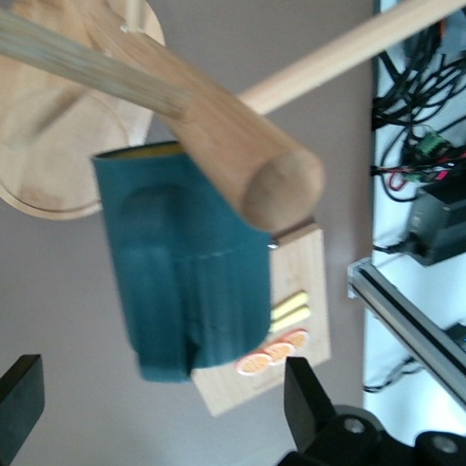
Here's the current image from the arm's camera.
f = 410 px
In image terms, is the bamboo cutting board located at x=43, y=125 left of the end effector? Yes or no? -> yes
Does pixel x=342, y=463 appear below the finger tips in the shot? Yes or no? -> yes
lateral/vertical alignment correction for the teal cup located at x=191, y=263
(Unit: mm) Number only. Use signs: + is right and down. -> [11, -50]
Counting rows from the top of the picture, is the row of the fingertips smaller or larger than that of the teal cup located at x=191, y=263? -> larger
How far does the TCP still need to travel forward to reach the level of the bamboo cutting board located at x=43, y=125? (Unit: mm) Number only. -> 195
